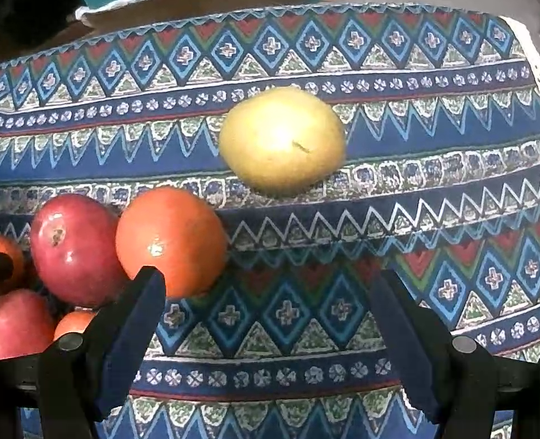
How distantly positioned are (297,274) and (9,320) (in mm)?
184

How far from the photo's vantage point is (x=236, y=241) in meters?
0.233

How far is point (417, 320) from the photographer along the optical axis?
3.43 inches

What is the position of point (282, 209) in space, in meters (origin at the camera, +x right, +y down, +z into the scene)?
(0.009, -0.007, 0.237)

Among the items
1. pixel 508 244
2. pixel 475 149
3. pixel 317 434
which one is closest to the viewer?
pixel 317 434

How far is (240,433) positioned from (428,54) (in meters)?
0.319

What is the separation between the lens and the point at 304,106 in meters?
0.191

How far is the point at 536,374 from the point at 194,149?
0.247 metres

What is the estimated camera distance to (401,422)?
0.177m

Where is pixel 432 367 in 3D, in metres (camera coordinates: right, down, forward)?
(0.038, 0.036, 0.071)

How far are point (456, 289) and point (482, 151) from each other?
4.30 inches

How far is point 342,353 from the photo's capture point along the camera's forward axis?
0.661ft

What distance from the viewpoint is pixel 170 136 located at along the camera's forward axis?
0.843ft

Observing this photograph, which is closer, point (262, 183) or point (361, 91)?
point (262, 183)

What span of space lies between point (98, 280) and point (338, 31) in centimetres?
26.0

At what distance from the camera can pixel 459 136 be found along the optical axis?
0.773 feet

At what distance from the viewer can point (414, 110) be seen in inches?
9.76

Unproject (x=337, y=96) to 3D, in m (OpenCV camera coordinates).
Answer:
(0.054, -0.095, 0.256)

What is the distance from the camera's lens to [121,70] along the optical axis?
26.6 centimetres

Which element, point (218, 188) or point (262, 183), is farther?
point (218, 188)

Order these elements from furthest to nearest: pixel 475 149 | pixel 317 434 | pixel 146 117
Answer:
pixel 146 117
pixel 475 149
pixel 317 434

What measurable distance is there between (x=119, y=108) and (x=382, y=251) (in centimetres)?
23.6
